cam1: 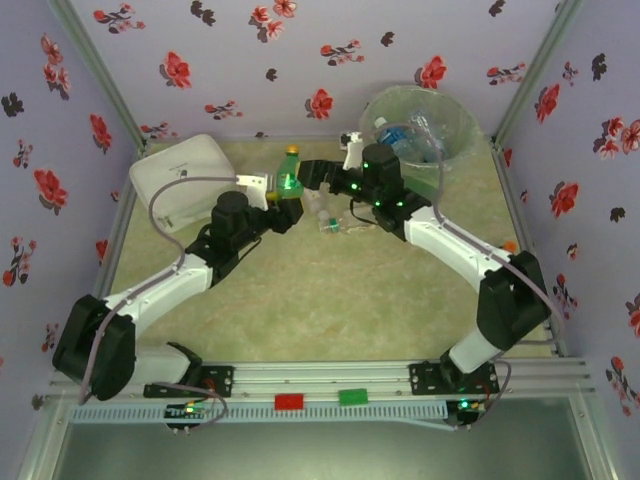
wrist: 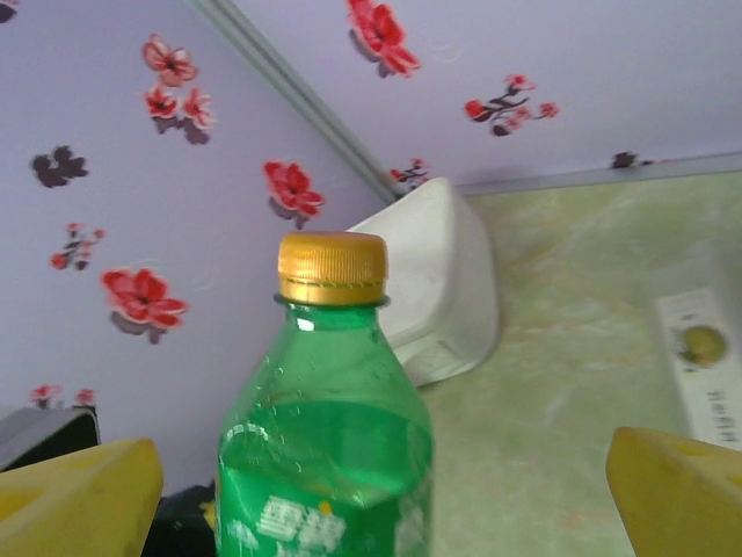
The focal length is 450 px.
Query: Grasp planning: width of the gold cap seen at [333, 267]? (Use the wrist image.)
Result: About 0.020 m, judging by the image.
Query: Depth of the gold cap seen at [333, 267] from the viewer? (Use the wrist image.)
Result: About 0.118 m from the camera.
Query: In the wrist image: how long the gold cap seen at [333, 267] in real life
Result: It comes to about 0.031 m.
